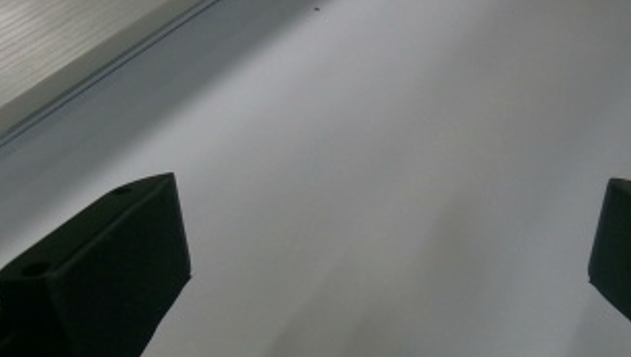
<question>How far from the camera would you say pixel (461, 319) is? Answer in inches. Format: JSON</question>
<answer>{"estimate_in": 5.3}</answer>
<question>How much farther from the camera is pixel (220, 44) than pixel (25, 335)? Answer in inches. Format: JSON</question>
<answer>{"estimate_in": 6.2}</answer>
<question>Tell me how far into the scene pixel (240, 3) sits, measured from the camera. Answer in inches. Format: JSON</question>
<answer>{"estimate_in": 9.5}</answer>
<question>Does pixel (390, 234) appear deeper in the image than pixel (99, 91)? Format: JSON</question>
<answer>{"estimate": false}</answer>
<question>Depth of pixel (267, 40) from the viewer? Answer in inches. Format: JSON</question>
<answer>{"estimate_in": 8.8}</answer>
